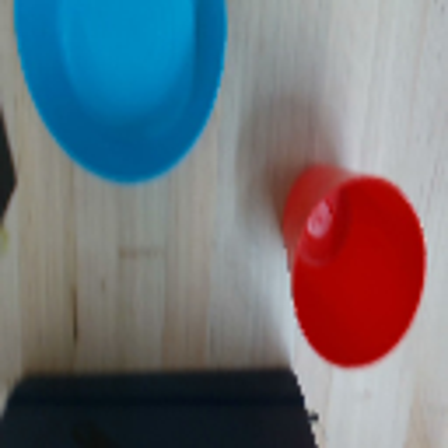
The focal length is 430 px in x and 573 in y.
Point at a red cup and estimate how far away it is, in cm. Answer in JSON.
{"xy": [358, 264], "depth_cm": 27.2}
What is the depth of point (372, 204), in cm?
26.5
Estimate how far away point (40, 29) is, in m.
0.248
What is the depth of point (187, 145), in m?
0.256
